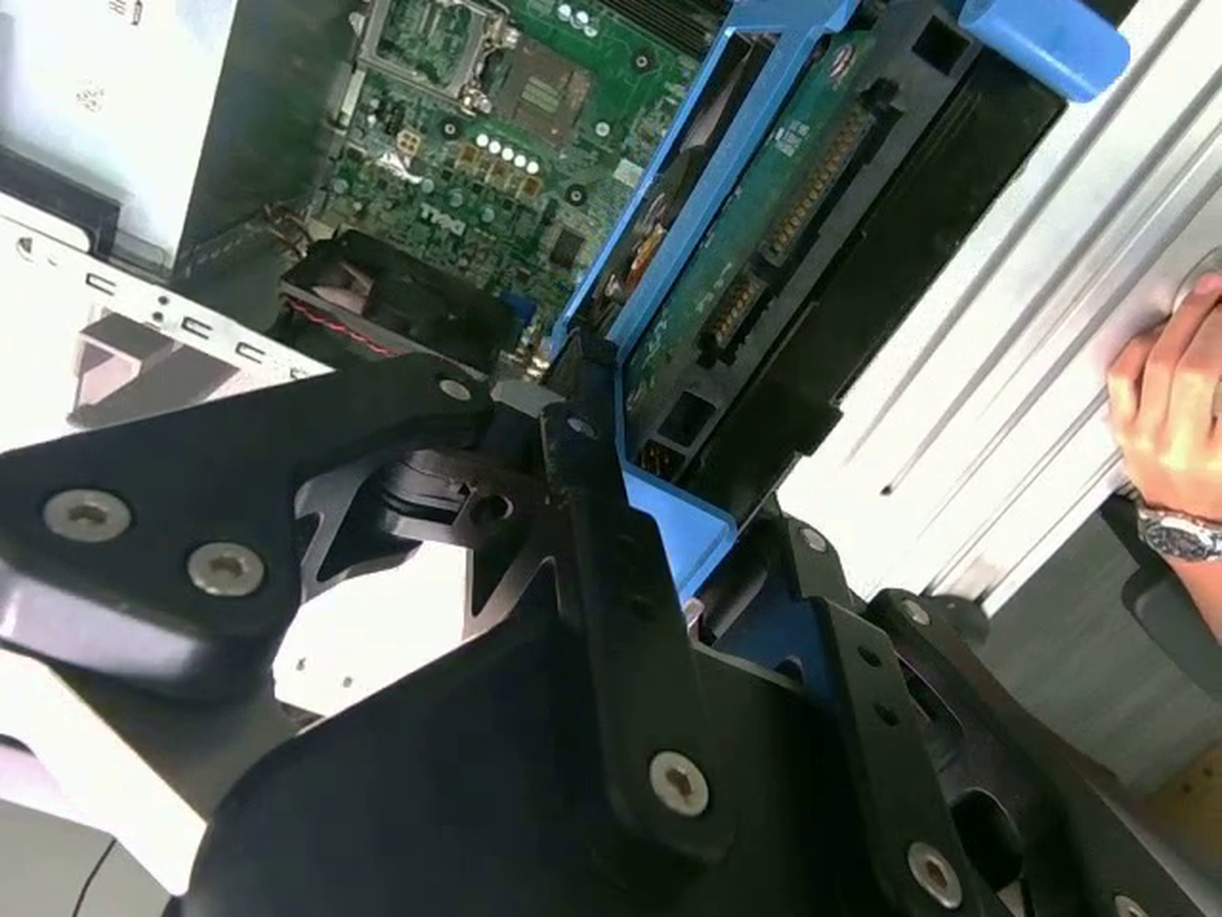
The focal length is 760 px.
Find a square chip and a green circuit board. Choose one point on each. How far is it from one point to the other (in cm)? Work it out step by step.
Square chip: at (545, 90), depth: about 38.9 cm
Green circuit board: at (510, 123), depth: about 39.7 cm
Difference in the image plane: about 2.3 cm
Depth difference = 39.7 - 38.9 = 0.8 cm
Total distance = sqrt(difference in the image plane^2 + depth difference^2) = sqrt(2.3^2 + 0.8^2) = 2.4 cm
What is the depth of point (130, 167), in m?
0.28
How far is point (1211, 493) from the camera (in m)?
0.45
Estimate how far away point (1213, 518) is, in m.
0.47
